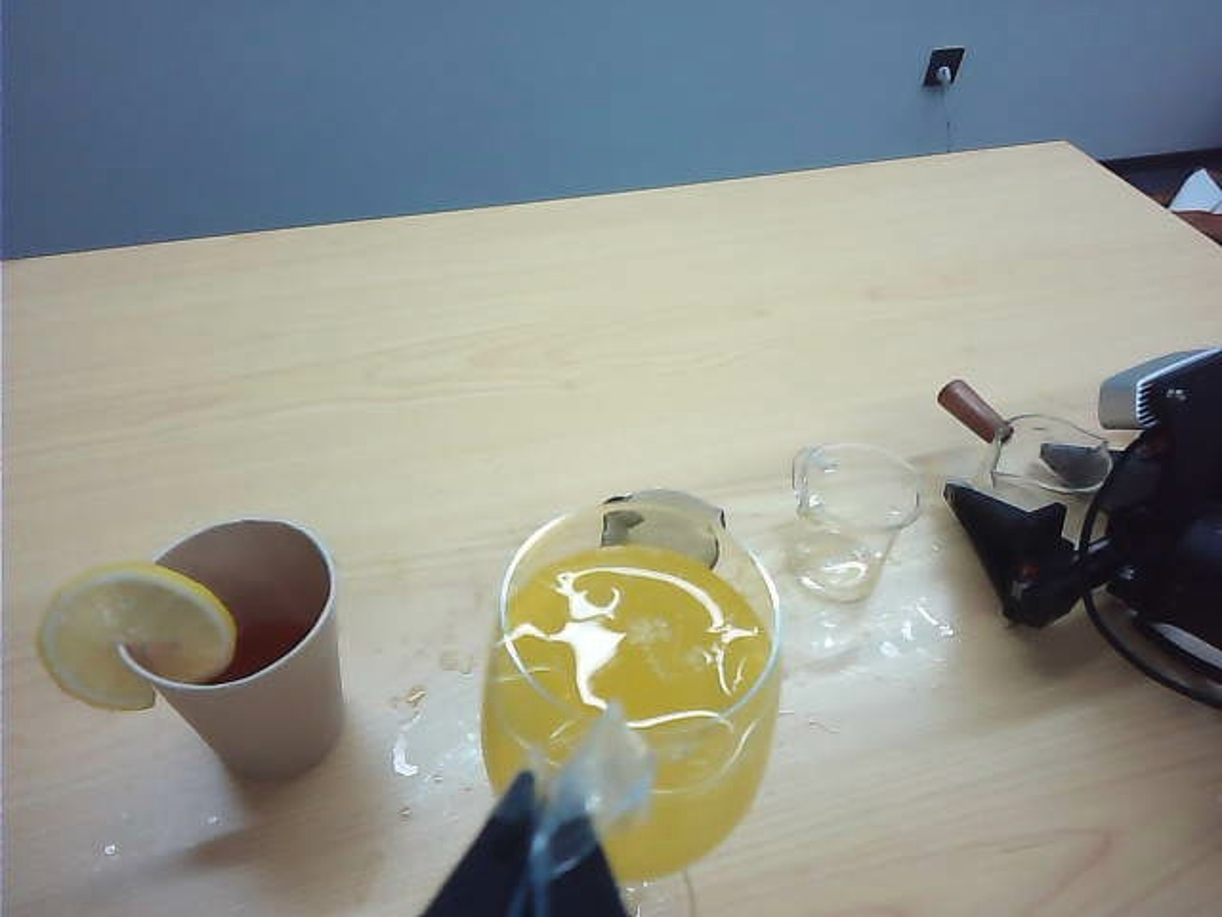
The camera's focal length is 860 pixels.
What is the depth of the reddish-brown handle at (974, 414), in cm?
49.7
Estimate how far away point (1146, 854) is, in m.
0.368
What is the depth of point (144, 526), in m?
0.456
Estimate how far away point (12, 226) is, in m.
1.644
